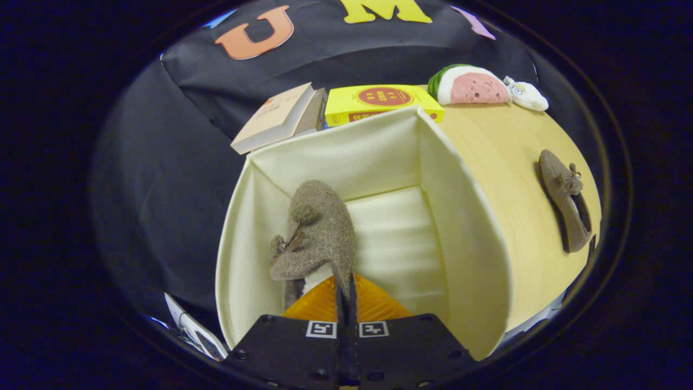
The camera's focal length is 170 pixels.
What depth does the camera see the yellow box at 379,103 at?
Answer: 32.2 cm
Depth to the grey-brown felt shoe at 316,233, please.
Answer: 14.2 cm
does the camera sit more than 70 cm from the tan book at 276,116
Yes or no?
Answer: No
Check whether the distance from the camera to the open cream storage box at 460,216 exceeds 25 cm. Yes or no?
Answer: No
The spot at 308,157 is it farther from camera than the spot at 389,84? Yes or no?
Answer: No
